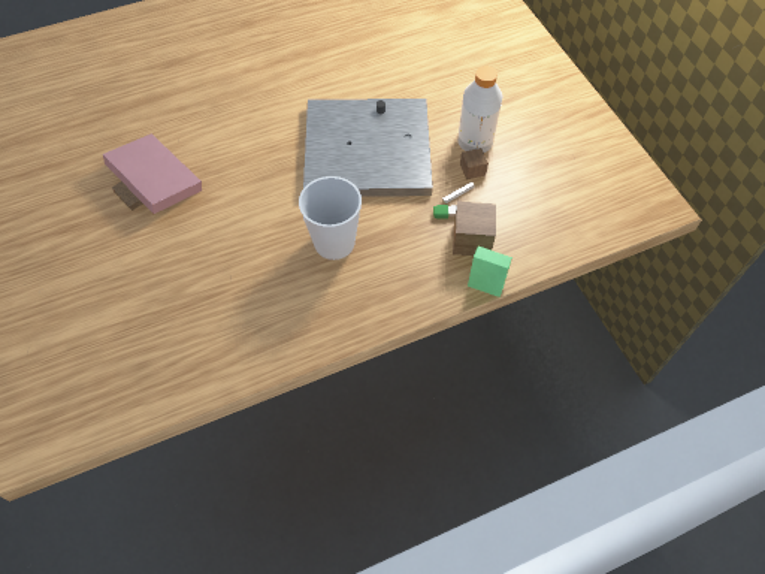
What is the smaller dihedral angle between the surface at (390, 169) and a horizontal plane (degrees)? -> Approx. 0 degrees.
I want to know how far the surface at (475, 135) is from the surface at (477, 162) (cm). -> Approx. 4 cm.
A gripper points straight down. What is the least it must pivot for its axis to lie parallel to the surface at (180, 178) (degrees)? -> Approx. 78 degrees.
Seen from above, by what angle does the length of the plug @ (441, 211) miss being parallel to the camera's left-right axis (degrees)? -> Approx. 2 degrees.
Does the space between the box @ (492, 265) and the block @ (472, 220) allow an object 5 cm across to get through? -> No.
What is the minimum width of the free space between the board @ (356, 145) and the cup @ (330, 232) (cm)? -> Approx. 5 cm.
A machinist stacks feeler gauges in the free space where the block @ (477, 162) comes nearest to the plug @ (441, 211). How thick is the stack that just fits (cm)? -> Approx. 6 cm.
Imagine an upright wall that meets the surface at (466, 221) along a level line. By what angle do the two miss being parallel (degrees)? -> Approx. 90 degrees.
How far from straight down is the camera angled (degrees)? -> Approx. 30 degrees.
